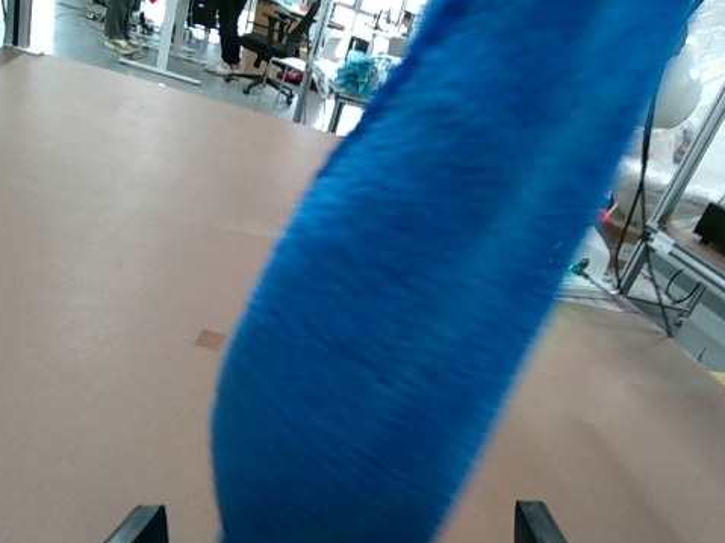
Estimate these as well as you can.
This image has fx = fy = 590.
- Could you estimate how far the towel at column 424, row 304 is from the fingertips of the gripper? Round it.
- Approximately 7 cm
